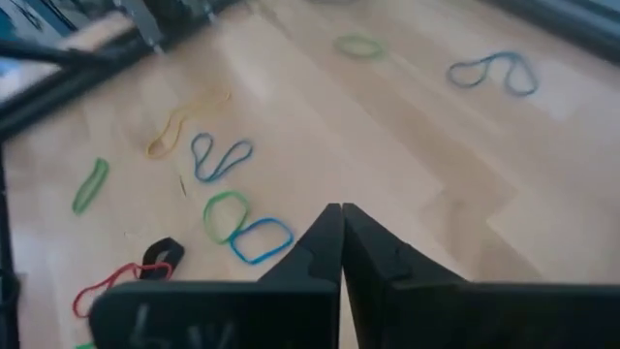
Taking the surface at x=474, y=119 as the closer one, how much farther is the surface at x=241, y=107?
A: 3.0 centimetres B: 1.8 centimetres C: 8.4 centimetres D: 5.0 centimetres
C: 8.4 centimetres
